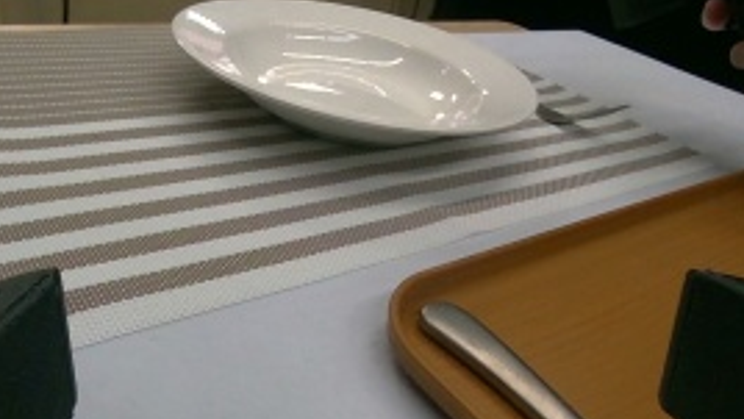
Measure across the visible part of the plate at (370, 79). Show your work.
Physical size ≈ 19.2 cm
Edge pixels: (178, 39), (532, 110)
Size in pixels = sqrt((532 - 178)^2 + (110 - 39)^2) = 361 px
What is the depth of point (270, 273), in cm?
22.7
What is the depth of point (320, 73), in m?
0.394
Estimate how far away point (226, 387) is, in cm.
17.9
